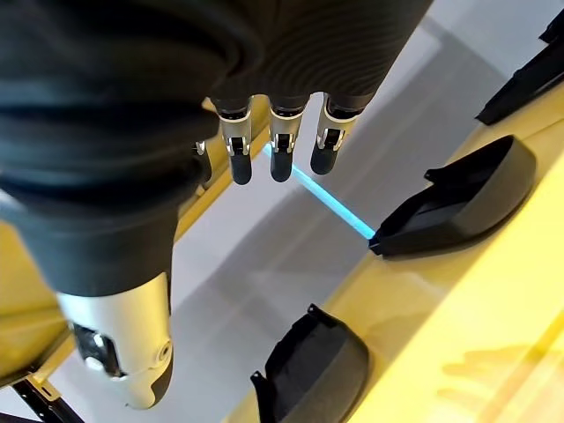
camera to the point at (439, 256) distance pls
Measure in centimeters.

27.8

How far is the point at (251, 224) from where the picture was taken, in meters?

0.741

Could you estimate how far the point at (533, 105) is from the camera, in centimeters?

38.3

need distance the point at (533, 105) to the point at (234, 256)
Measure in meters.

0.625

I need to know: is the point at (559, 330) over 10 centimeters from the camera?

yes

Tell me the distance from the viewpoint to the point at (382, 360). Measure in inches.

9.0

